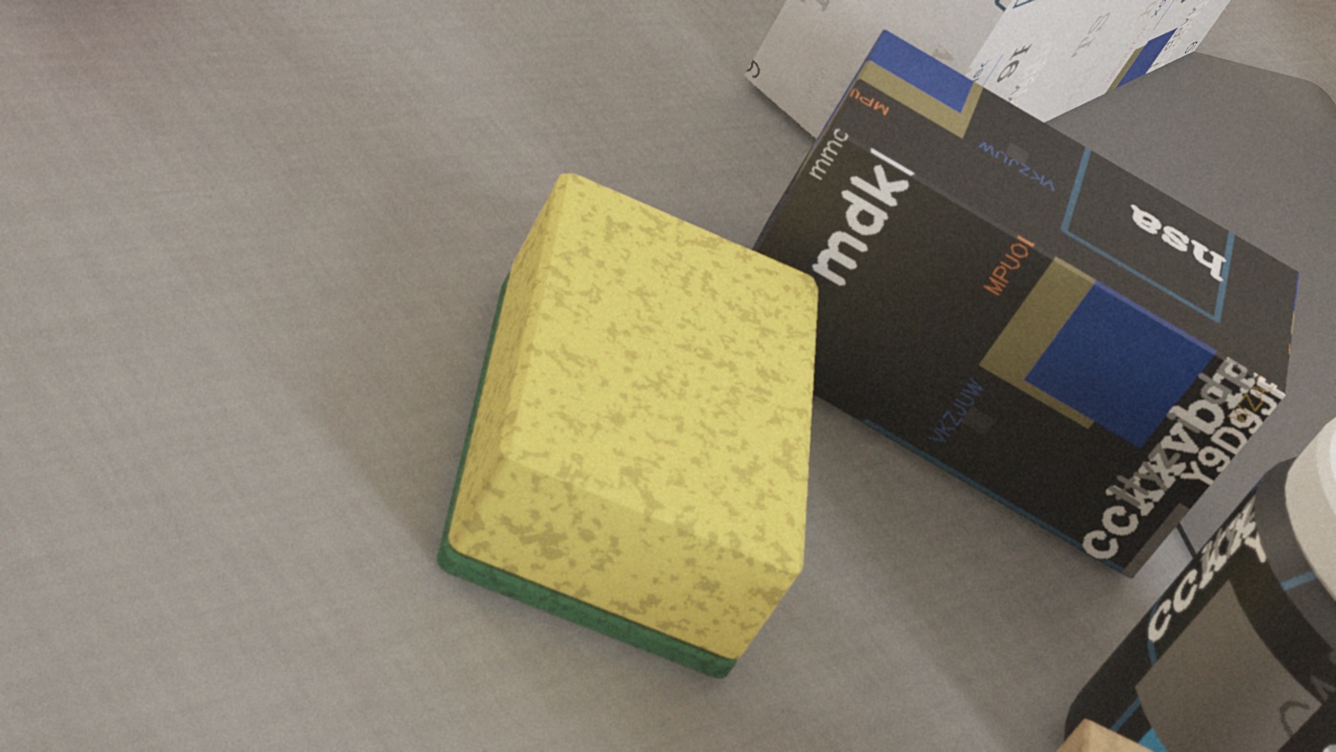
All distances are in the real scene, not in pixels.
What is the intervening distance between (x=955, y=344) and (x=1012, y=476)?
4.0 centimetres

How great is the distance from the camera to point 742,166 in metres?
0.67

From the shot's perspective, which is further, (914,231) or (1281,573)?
(914,231)

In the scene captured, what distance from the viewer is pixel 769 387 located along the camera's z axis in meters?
0.53

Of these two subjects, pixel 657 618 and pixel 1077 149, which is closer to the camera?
pixel 657 618

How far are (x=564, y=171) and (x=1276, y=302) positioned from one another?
0.620 ft

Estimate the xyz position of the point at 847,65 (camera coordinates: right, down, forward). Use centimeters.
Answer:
(5.2, -9.0, 67.6)

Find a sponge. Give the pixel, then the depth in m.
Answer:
[639,431], 0.495 m

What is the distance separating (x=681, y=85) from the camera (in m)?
0.68

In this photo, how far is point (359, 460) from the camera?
1.669ft

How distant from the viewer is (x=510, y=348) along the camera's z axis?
20.32 inches

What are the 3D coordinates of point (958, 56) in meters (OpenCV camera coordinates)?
(0.082, -0.090, 0.655)

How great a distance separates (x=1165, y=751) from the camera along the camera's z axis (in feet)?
1.64

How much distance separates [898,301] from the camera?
57.5cm

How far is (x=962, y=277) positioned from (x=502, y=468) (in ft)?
0.48

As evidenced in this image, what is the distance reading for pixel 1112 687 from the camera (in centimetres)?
52.2

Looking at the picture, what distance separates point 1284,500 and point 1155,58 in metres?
0.36

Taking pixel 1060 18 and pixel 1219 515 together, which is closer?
pixel 1219 515
